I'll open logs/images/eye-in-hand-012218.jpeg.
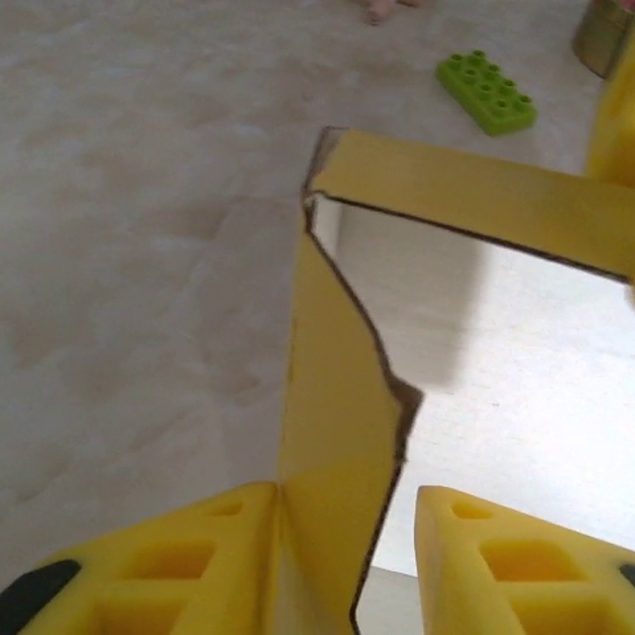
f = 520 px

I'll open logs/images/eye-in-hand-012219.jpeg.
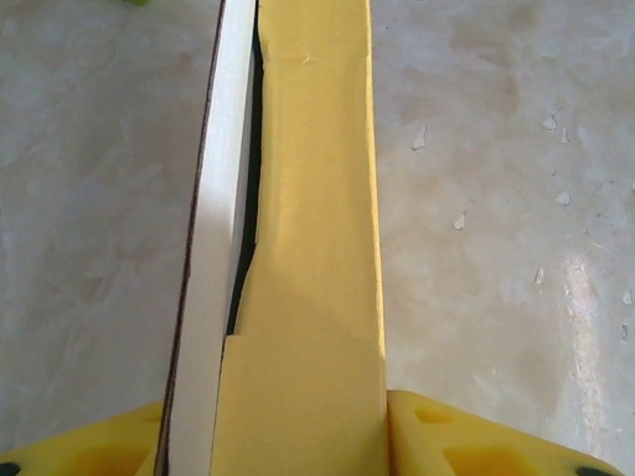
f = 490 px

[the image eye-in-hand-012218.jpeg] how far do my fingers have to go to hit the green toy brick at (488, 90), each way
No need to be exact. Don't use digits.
right eight centimetres / up six centimetres / forward twenty-six centimetres
